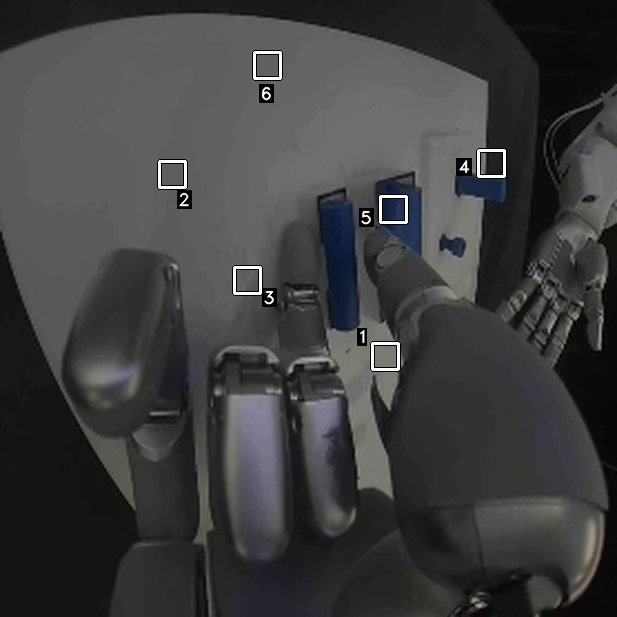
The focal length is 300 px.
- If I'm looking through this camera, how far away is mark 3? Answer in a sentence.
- That's 0.138 m.
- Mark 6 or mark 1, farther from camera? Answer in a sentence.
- Mark 1 is further.
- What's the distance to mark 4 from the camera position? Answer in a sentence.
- It's roughly 0.325 m from the lens.
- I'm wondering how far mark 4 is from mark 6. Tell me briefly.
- About 0.336 m, straight-line.
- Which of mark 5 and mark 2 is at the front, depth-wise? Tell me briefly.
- Mark 2, I think.
